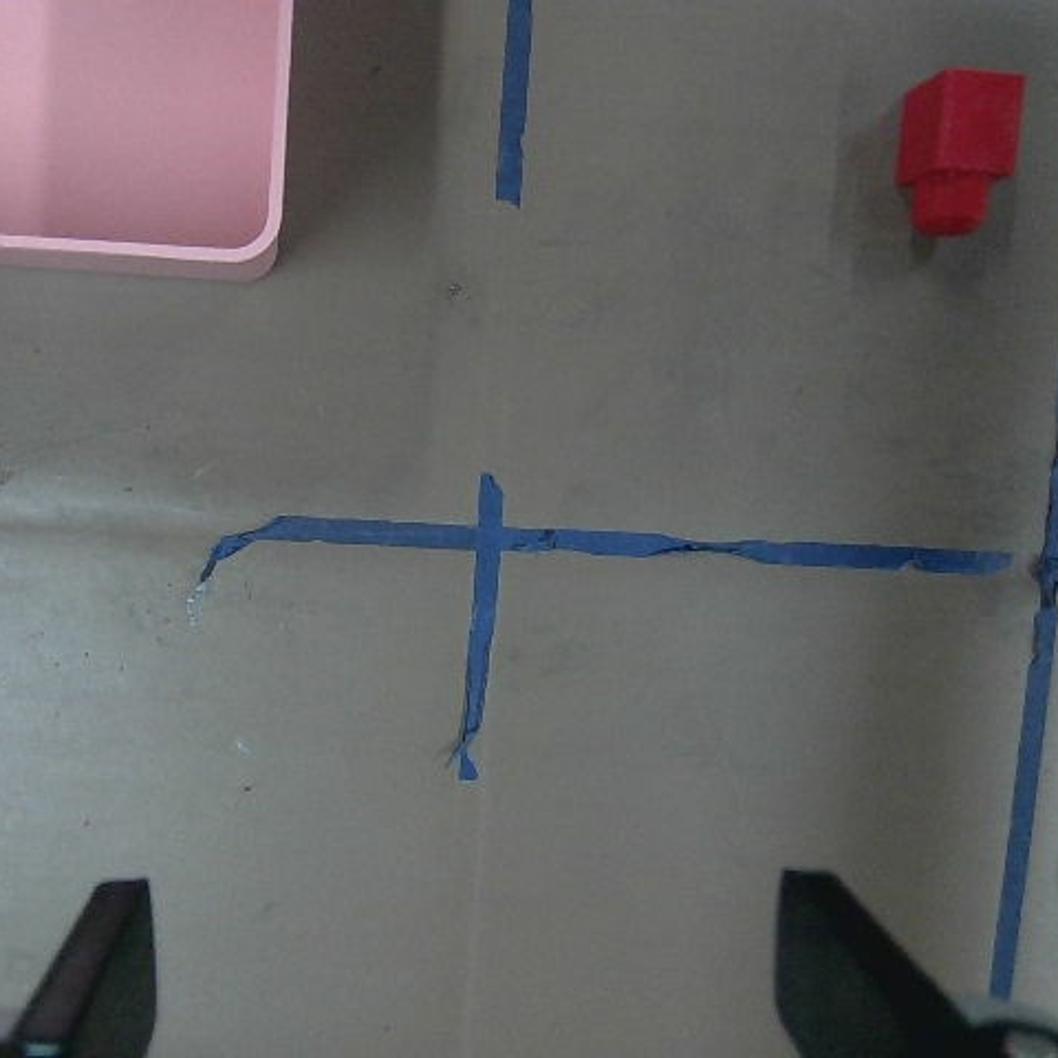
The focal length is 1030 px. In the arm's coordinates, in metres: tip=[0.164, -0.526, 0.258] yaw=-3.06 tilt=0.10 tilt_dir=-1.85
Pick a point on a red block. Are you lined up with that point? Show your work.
Red block: pixel (959, 144)
Spot straight below the gripper: (394, 656)
Gap right in the picture ≈ 0.215 m
Gap up in the picture ≈ 0.192 m
Picture right, in the arm's axes = (cos(yaw), sin(yaw)) = (cos(-3.06), sin(-3.06)) = (-0.997, -0.082)
Picture up, in the arm's axes = (-sin(yaw), cos(yaw)) = (0.082, -0.997)
Move = gap right × picture right + gap up × picture up = 0.215 × (-0.997, -0.082) + 0.192 × (0.082, -0.997) = (-0.199, -0.209) m
Goal = tip + move = (0.164, -0.526) + (-0.199, -0.209) = (-0.035, -0.735) m
Length of the move = √((-0.199)² + (-0.209)²) = 0.289 m
Lined up (within 0.02 m)? 0.289 ≥ 0.02, so no
